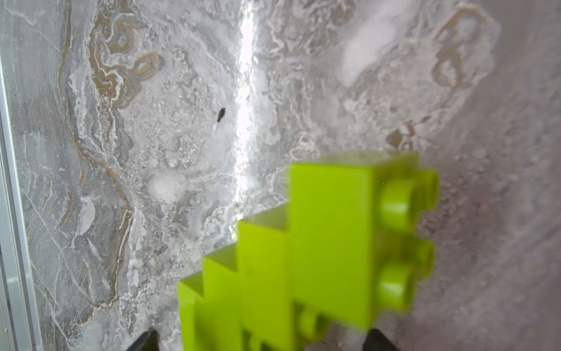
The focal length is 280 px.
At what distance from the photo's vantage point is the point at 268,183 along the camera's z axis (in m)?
0.12

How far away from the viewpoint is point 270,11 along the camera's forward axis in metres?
0.11

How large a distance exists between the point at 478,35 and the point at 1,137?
276 mm

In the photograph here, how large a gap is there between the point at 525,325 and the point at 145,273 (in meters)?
0.17

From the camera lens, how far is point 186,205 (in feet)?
0.45

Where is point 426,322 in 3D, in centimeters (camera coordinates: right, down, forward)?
(5.4, 5.2, 10.8)

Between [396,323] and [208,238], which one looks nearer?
[396,323]

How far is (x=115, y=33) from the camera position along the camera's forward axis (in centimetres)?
13.4

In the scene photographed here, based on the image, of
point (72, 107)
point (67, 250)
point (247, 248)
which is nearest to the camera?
point (247, 248)

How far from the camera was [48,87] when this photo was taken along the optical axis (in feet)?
0.52

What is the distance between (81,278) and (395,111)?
0.21m

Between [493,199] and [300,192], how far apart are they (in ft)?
0.22

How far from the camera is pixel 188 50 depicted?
0.12m

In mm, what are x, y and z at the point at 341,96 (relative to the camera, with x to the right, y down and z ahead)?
(22, -27, 105)

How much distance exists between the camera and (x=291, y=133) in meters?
0.11

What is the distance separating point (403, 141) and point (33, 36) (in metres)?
0.21

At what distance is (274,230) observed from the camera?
7.4 cm

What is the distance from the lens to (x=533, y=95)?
8.8 cm

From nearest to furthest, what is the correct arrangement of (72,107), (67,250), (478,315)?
(478,315)
(72,107)
(67,250)

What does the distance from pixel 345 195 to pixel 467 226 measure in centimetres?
5.9

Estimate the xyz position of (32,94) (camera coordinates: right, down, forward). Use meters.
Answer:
(-0.157, -0.047, 0.164)

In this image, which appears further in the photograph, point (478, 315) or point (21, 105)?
point (21, 105)

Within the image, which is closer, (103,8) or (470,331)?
(470,331)
